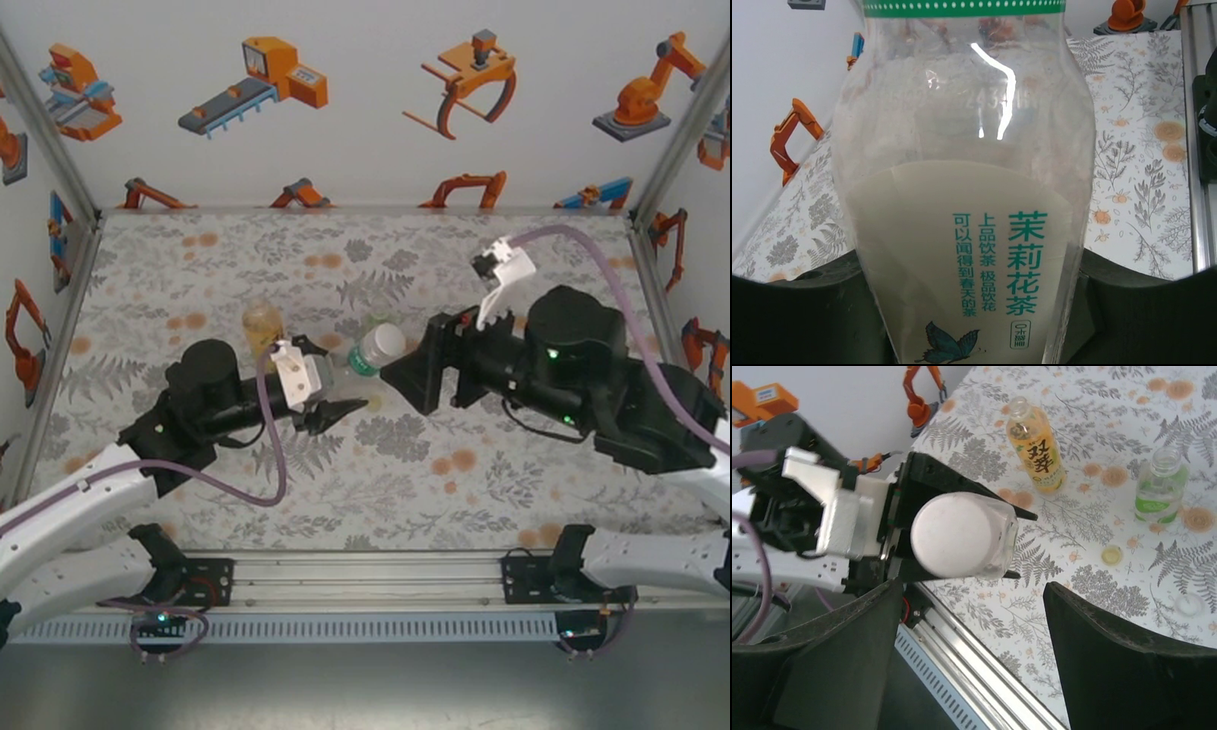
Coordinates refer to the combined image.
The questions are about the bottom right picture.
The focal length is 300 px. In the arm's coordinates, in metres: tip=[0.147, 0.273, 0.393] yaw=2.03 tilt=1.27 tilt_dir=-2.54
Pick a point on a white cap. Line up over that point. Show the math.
White cap: at (956, 535)
Going straight down, the gripper lands at: (972, 585)
Error right in the image ≈ 0.003 m
Error up in the image ≈ 0.017 m
Image right, in the arm's axes = (cos(yaw), sin(yaw)) = (cos(2.03), sin(2.03)) = (-0.443, 0.896)
Image up, in the arm's axes = (-sin(yaw), cos(yaw)) = (-0.896, -0.443)
Move = error right · image right + error up · image up = 0.003 · (-0.443, 0.896) + 0.017 · (-0.896, -0.443) = (-0.017, -0.005) m
Goal = tip + move = (0.147, 0.273) + (-0.017, -0.005) = (0.130, 0.268) m
Length of the move = √((-0.017)² + (-0.005)²) = 0.018 m
Already lined up (within 0.02 m)? 0.018 < 0.02, so yes
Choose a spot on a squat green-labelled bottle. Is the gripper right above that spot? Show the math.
Squat green-labelled bottle: at (1160, 488)
Going straight down, the gripper lands at: (972, 585)
Error right in the image ≈ 0.139 m
Error up in the image ≈ 0.170 m
Image right, in the arm's axes = (cos(yaw), sin(yaw)) = (cos(2.03), sin(2.03)) = (-0.443, 0.896)
Image up, in the arm's axes = (-sin(yaw), cos(yaw)) = (-0.896, -0.443)
Move = error right · image right + error up · image up = 0.139 · (-0.443, 0.896) + 0.170 · (-0.896, -0.443) = (-0.214, 0.049) m
Goal = tip + move = (0.147, 0.273) + (-0.214, 0.049) = (-0.067, 0.322) m
Length of the move = √((-0.214)² + 0.049²) = 0.220 m
Lined up (within 0.02 m)? 0.220 ≥ 0.02, so no
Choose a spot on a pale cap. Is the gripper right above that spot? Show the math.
Pale cap: at (1187, 605)
Going straight down, the gripper lands at: (972, 585)
Error right in the image ≈ 0.159 m
Error up in the image ≈ 0.041 m (measured in the arm's xy plane; from this camera angle, the point appears below the landing spot)
Image right, in the arm's axes = (cos(yaw), sin(yaw)) = (cos(2.03), sin(2.03)) = (-0.443, 0.896)
Image up, in the arm's axes = (-sin(yaw), cos(yaw)) = (-0.896, -0.443)
Move = error right · image right + error up · image up = 0.159 · (-0.443, 0.896) + 0.041 · (-0.896, -0.443) = (-0.107, 0.124) m
Goal = tip + move = (0.147, 0.273) + (-0.107, 0.124) = (0.040, 0.397) m
Length of the move = √((-0.107)² + 0.124²) = 0.164 m
Lined up (within 0.02 m)? 0.164 ≥ 0.02, so no
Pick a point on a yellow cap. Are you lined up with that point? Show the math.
Yellow cap: at (1111, 555)
Going straight down, the gripper lands at: (972, 585)
Error right in the image ≈ 0.071 m
Error up in the image ≈ 0.131 m
Image right, in the arm's axes = (cos(yaw), sin(yaw)) = (cos(2.03), sin(2.03)) = (-0.443, 0.896)
Image up, in the arm's axes = (-sin(yaw), cos(yaw)) = (-0.896, -0.443)
Move = error right · image right + error up · image up = 0.071 · (-0.443, 0.896) + 0.131 · (-0.896, -0.443) = (-0.149, 0.006) m
Goal = tip + move = (0.147, 0.273) + (-0.149, 0.006) = (-0.002, 0.279) m
Length of the move = √((-0.149)² + 0.006²) = 0.149 m
Lined up (within 0.02 m)? 0.149 ≥ 0.02, so no
